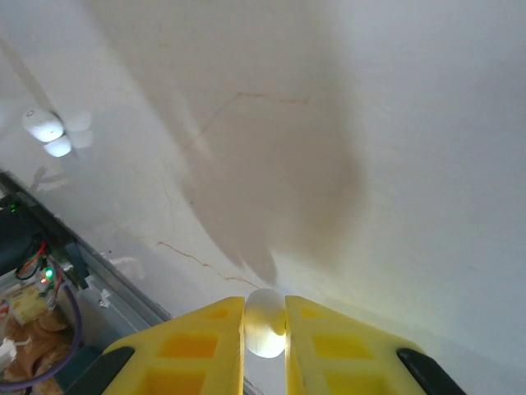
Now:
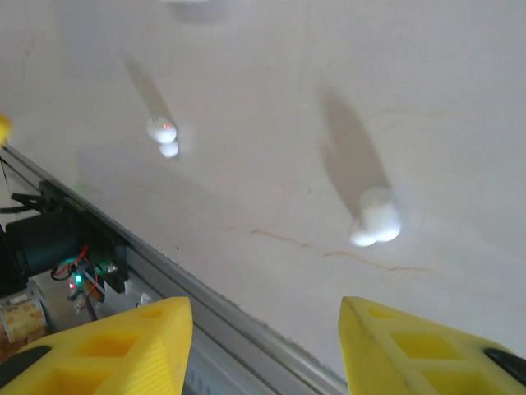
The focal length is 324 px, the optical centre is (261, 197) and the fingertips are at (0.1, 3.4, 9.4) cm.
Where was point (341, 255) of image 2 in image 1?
[241, 282]
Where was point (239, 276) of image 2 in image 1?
[164, 287]
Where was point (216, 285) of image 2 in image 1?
[149, 292]
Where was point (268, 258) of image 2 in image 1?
[180, 273]
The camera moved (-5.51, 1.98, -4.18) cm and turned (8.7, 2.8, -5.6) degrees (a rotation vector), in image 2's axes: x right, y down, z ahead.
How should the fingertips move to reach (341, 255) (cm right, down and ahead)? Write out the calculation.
In image 1: (241, 282)
Lens distortion: small
With the camera's turn undone = (241, 282) rotated by (-8.7, -2.8, 5.6) degrees = (212, 334)
Disparity in x = 212 - 341 = -129 px
Pixels from centre = 212 - 261 = -49 px
Depth = (focal length * move right - pixels from centre * move ahead) / disparity = (324 * (-5.51) - (-49) * (-4.18)) / (-129) = (-1785.24 - 204.82) / (-129) = -1990.06 / (-129) = 15.4 cm
Right of the camera = (x - centre x) * depth / focal length = (341 - 261) * 15.4 / 324 = 3.8 cm
Down from the camera = (y - centre y) * depth / focal length = (255 - 197) * 15.4 / 324 = 2.8 cm
Offset = (right, down, depth) - fingertips = (3.8, 2.8, 15.4) - (0.1, 3.4, 9.4) = (3.7, -0.6, 6.0) cm
If I closed now, would that point be between the fingertips? no
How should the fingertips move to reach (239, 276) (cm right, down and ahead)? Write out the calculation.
In image 1: (164, 287)
Lens distortion: small
With the camera's turn undone = (164, 287) rotated by (-8.7, -2.8, 5.6) degrees = (129, 333)
Disparity in x = 129 - 239 = -110 px
Pixels from centre = 129 - 261 = -132 px
Depth = (focal length * move right - pixels from centre * move ahead) / disparity = (324 * (-5.51) - (-132) * (-4.18)) / (-110) = (-1785.24 - 551.76) / (-110) = -2337 / (-110) = 21.2 cm
Right of the camera = (x - centre x) * depth / focal length = (239 - 261) * 21.2 / 324 = -1.4 cm
Down from the camera = (y - centre y) * depth / focal length = (276 - 197) * 21.2 / 324 = 5.2 cm
Offset = (right, down, depth) - fingertips = (-1.4, 5.2, 21.2) - (0.1, 3.4, 9.4) = (-1.5, 1.8, 11.8) cm
If I closed now, would that point be between the fingertips? no
